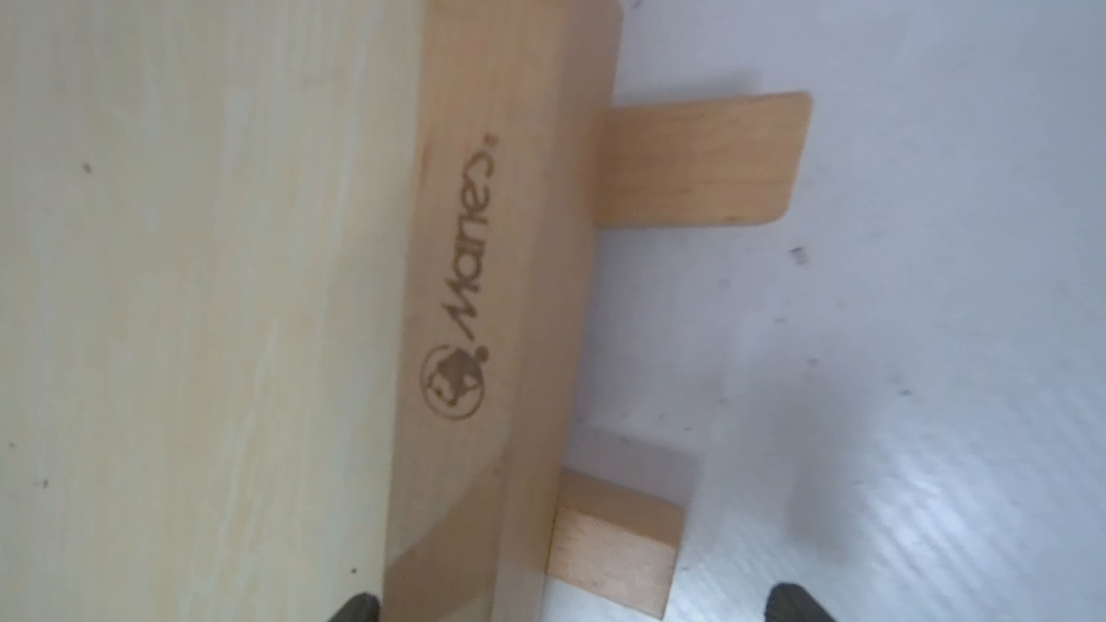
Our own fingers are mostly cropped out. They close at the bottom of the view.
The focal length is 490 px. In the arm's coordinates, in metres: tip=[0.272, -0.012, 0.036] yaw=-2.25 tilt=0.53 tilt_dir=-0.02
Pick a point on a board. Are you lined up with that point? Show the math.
Board: pixel (113, 261)
Going straight down, the gripper lands at: (576, 579)
Error right in the picture ≈ -0.155 m
Error up in the picture ≈ 0.068 m
Picture right, in the arm's axes = (cos(yaw), sin(yaw)) = (cos(-2.25), sin(-2.25)) = (-0.628, -0.778)
Picture up, in the arm's axes = (-sin(yaw), cos(yaw)) = (0.778, -0.628)
Move = error right * picture right + error up * picture up = -0.155 * (-0.628, -0.778) + 0.068 * (0.778, -0.628) = (0.150, 0.078) m
New position = tip + move = (0.272, -0.012) + (0.150, 0.078) = (0.422, 0.066) m
Distance to move = sqrt(0.150^2 + 0.078^2) = 0.169 m
Lined up (within 0.02 m)? 0.169 >= 0.02, so no
